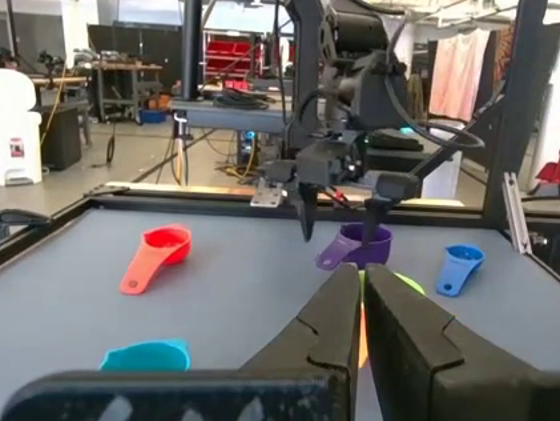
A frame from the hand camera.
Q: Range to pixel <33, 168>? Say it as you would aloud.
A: Three hundred seventy-six centimetres.
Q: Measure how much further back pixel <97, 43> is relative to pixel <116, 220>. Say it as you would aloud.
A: Four hundred thirty-one centimetres.
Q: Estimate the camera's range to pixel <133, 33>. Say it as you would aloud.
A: Five hundred five centimetres.
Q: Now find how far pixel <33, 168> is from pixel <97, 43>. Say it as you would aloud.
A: Two hundred centimetres.
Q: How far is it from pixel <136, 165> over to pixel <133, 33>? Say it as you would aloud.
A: One hundred seventy-one centimetres.
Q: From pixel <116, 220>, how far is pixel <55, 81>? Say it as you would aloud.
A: Four hundred eight centimetres.
